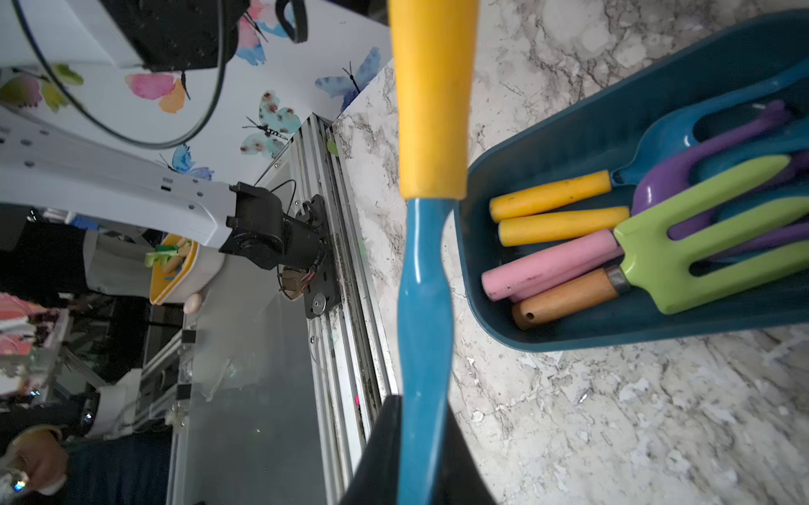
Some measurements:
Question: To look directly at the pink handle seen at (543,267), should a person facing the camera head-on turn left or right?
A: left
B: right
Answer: A: left

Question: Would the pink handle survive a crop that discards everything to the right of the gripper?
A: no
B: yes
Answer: A: no

